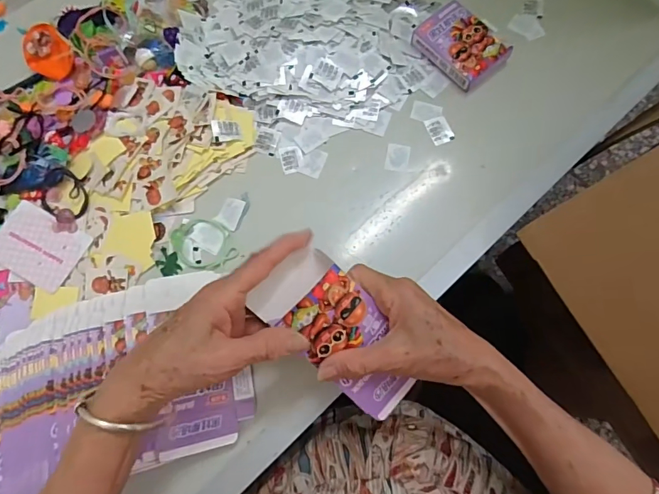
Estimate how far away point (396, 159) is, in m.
0.450
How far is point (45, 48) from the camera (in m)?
0.458
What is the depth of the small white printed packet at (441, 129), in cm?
46.1
